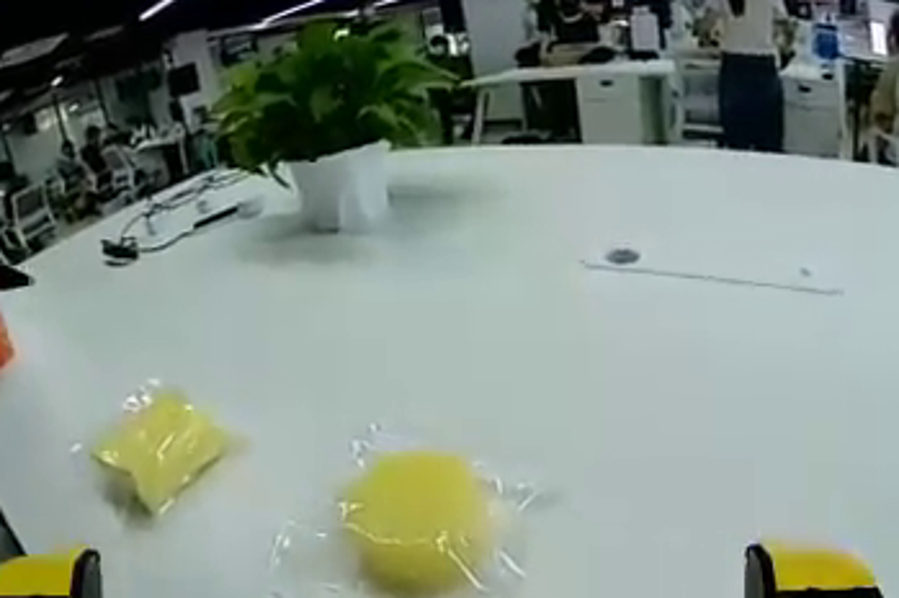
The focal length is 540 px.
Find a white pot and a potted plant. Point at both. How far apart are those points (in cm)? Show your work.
White pot: pixel (343, 186), depth ≈ 79.1 cm
Potted plant: pixel (320, 109), depth ≈ 64.6 cm
Difference in the image plane ≈ 6.9 cm
Depth difference = 79.1 - 64.6 = 14.5 cm
Distance = sqrt(difference in the image plane^2 + depth difference^2) = sqrt(6.9^2 + 14.5^2) = 16.1 cm
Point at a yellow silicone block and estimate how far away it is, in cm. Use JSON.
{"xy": [416, 509], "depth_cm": 27.0}
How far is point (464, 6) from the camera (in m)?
4.73
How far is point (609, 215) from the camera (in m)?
0.71
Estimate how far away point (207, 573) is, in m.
0.29
